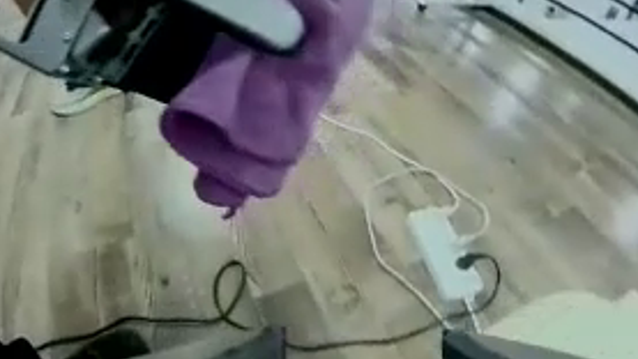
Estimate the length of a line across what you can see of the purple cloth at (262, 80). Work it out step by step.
Physical size ≈ 6.5 cm
Opposite edges: (213, 49), (316, 115)
Size in pixels = √((316 − 213)² + (115 − 49)²) = 122 px
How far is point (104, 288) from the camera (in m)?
0.565
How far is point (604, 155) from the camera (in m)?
1.162
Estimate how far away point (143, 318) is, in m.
0.545
